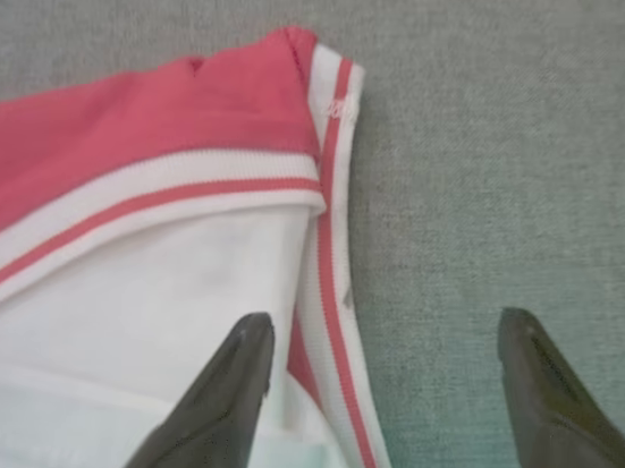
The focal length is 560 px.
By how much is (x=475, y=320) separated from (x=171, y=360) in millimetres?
80

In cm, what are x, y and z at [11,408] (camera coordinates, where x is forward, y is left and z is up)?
(12.8, 6.6, -3.9)

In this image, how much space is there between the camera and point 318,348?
14.1cm

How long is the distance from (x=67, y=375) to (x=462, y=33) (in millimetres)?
151

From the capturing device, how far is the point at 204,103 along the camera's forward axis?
15.5 centimetres

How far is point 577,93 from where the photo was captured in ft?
0.557

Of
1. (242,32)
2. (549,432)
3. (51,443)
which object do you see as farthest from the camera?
(242,32)

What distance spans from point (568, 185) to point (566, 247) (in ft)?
0.064

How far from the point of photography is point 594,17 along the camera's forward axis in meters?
0.178

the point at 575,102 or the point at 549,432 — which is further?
the point at 575,102

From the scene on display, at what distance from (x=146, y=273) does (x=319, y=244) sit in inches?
1.72

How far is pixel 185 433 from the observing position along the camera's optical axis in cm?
7.5

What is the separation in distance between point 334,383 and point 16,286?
8.3 cm

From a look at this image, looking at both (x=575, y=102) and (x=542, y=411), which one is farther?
(x=575, y=102)

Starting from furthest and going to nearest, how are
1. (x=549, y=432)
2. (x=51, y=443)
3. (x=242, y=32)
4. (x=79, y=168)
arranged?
(x=242, y=32) > (x=79, y=168) > (x=51, y=443) > (x=549, y=432)

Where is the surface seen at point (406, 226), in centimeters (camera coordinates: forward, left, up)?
(16.1, -2.7, 0.2)

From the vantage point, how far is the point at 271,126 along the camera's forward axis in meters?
0.151

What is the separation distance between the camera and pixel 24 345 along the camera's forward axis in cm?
14.4

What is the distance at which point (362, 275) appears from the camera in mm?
158

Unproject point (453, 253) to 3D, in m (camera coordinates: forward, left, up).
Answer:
(0.157, -0.040, -0.005)

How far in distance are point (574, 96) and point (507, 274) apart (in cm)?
6.2

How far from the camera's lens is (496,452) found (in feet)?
0.457

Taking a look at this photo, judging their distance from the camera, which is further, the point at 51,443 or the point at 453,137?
the point at 453,137
